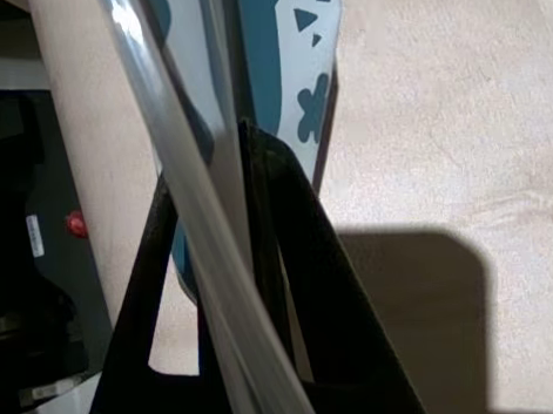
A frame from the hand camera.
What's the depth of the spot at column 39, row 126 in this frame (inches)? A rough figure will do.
30 inches

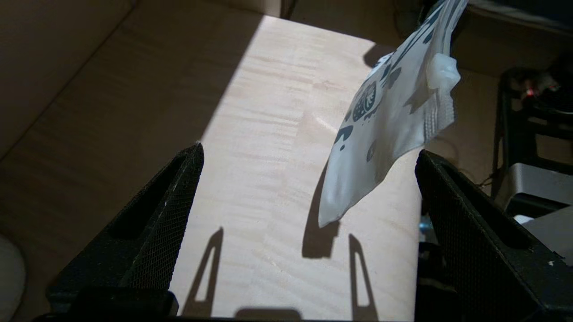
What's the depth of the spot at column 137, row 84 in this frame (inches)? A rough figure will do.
11 inches

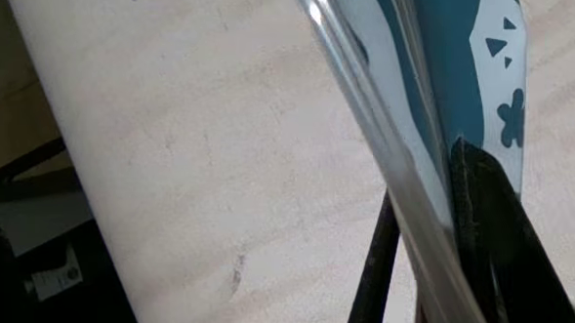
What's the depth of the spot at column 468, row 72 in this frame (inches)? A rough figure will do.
5 inches

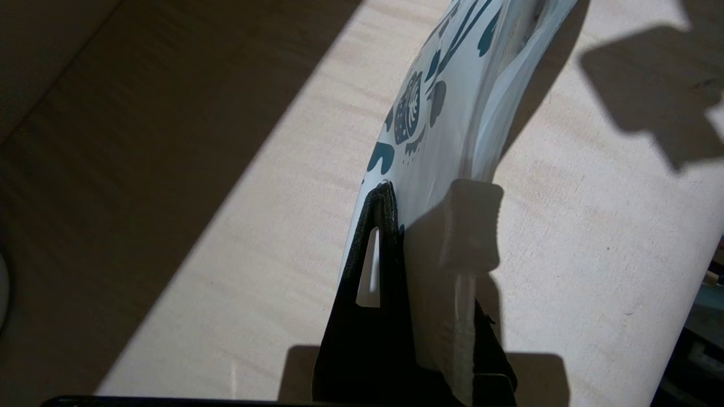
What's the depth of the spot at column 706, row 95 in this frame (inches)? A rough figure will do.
7 inches

